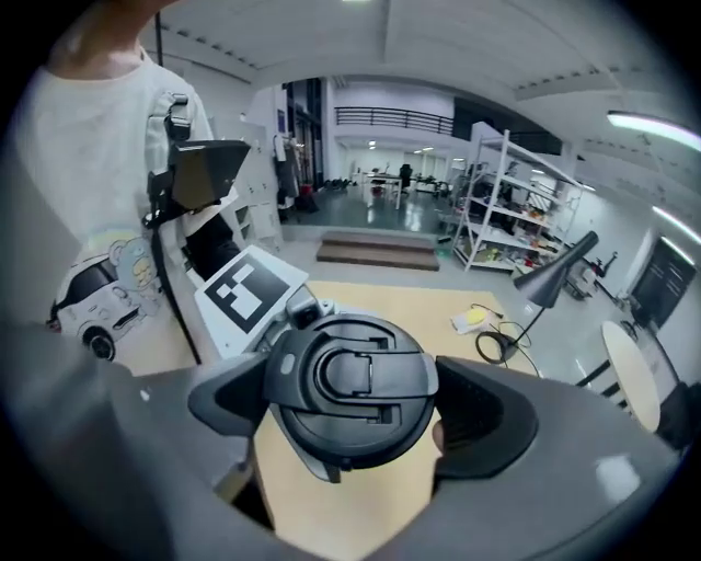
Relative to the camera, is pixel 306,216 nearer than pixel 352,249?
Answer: no
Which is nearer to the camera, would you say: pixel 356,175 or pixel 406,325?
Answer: pixel 406,325
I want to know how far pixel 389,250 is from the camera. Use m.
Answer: roughly 2.35 metres
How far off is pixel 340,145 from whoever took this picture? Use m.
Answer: roughly 5.06 metres
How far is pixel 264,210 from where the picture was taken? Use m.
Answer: roughly 1.63 metres
